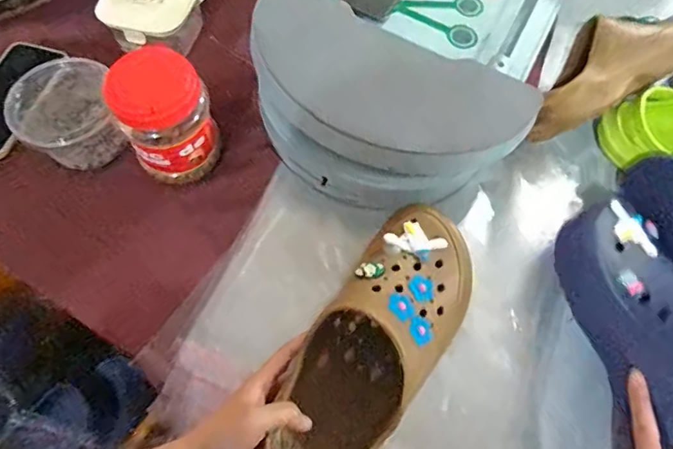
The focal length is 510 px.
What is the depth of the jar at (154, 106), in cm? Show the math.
Endpoints: (131, 51), (204, 177)
True size ≈ 15.3 cm
Size in pixels = √((204 - 131)² + (177 - 51)²) = 146 px
Distance = focal length · true size / size in pixels = 510 · 15.3 / 146 = 53.4 cm
